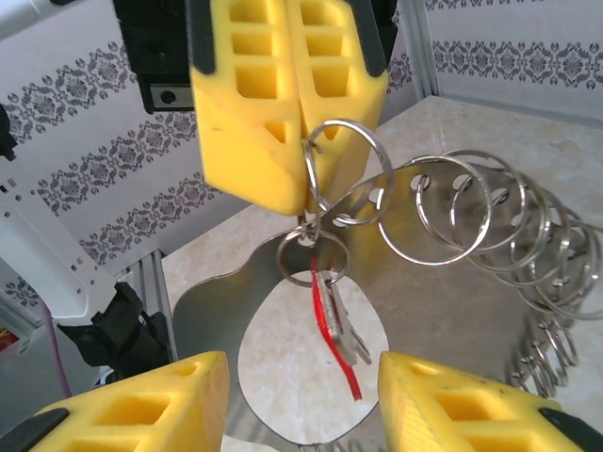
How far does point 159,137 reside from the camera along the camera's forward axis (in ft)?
2.324

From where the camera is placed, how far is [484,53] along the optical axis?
0.710m

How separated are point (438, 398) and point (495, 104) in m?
0.820

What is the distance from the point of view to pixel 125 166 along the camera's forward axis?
0.705 metres

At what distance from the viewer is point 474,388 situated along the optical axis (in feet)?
0.233

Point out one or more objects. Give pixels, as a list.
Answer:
- key (331,319)
- small ring (312,259)

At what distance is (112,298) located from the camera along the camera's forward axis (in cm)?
45.5

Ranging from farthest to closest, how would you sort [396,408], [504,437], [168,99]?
[168,99] > [396,408] > [504,437]

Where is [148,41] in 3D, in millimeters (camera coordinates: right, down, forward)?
(-54, -66, 129)

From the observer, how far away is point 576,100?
1.975 ft

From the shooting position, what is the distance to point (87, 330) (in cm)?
42.9

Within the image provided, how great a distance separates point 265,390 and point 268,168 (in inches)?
15.91

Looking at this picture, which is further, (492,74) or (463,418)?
(492,74)

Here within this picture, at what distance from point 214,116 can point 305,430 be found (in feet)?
1.234

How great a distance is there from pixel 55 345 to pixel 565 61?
826mm

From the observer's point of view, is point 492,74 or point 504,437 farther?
point 492,74

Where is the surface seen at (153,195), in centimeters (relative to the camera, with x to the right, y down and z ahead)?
(-30.1, -7.0, 74.9)

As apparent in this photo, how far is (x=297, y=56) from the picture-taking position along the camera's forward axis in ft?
0.309
